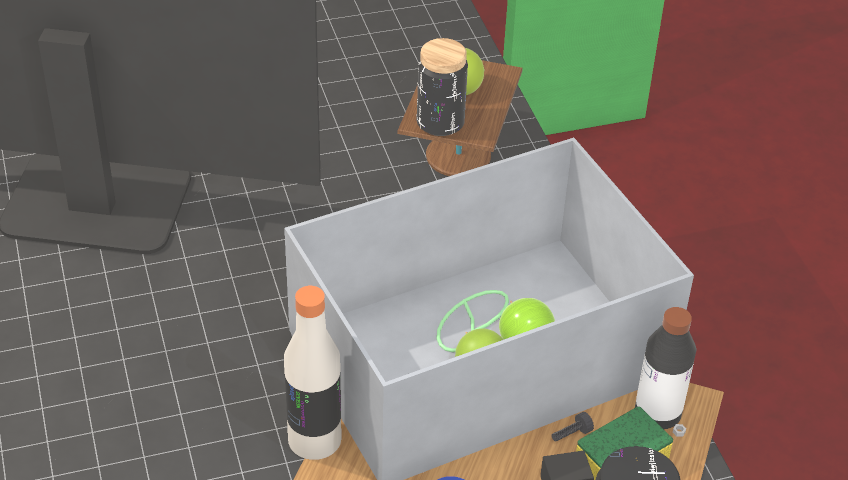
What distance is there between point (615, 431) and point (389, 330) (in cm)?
31.1

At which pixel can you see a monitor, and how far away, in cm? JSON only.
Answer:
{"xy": [150, 109], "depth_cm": 186.6}

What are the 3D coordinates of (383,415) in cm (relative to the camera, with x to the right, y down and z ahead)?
(-4.2, 18.3, 158.7)

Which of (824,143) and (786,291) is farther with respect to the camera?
(824,143)

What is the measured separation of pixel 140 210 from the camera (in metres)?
1.97

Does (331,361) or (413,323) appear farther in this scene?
(413,323)

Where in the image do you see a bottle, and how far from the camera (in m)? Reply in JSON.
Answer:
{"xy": [667, 369], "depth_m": 1.673}

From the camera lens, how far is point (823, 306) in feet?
10.43

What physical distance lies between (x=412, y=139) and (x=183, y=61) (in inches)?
16.10

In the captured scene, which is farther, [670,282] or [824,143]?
[824,143]

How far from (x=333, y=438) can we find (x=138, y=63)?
510mm

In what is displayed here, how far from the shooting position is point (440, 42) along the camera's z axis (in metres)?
1.90

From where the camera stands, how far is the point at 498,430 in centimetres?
170.5

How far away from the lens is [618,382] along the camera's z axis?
69.12 inches

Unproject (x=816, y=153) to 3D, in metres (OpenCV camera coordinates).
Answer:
(0.911, -0.201, 3.536)

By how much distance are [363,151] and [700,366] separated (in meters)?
1.21

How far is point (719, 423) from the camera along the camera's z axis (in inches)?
115.86

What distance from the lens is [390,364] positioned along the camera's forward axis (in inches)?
70.83

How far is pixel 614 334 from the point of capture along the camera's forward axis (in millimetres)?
1688
